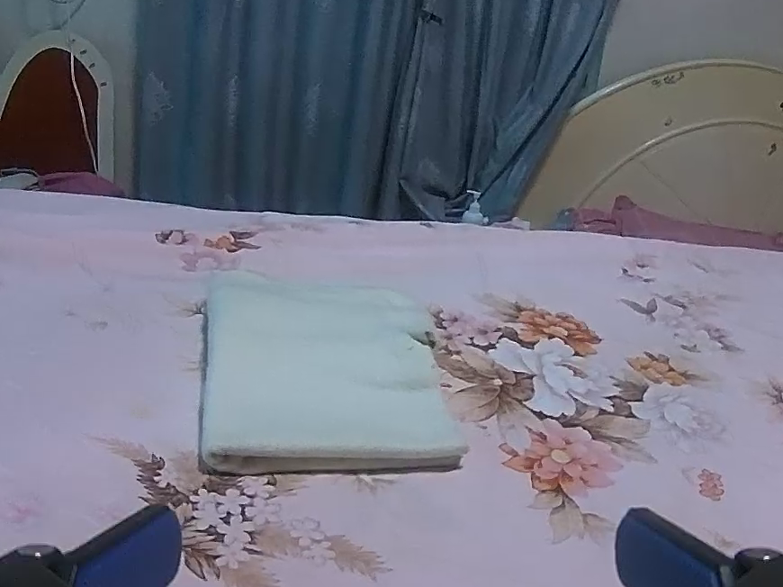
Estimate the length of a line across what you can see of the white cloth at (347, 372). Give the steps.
Actual span ≈ 18.1 cm
Edges: (204, 372), (438, 372)
Apparent span = 438 - 204 = 234 px
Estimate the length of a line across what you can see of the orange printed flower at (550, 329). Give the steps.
Actual span ≈ 9.1 cm
Edges: (517, 322), (600, 340)
Apparent span = √((600 - 517)² + (340 - 322)²) = 85 px
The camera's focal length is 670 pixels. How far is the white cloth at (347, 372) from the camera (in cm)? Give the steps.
Distance = focal length · actual span / apparent span = 670 · 18.1 / 234 = 51.8 cm
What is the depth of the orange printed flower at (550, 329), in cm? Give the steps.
Distance = focal length · actual span / apparent span = 670 · 9.1 / 85 = 71.7 cm
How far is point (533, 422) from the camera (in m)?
0.53
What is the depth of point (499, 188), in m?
1.95
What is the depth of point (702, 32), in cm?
181.9
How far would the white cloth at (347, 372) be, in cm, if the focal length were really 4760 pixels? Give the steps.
Distance = focal length · actual span / apparent span = 4760 · 18.1 / 234 = 368.2 cm
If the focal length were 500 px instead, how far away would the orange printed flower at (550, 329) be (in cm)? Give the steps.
Distance = focal length · actual span / apparent span = 500 · 9.1 / 85 = 53.5 cm
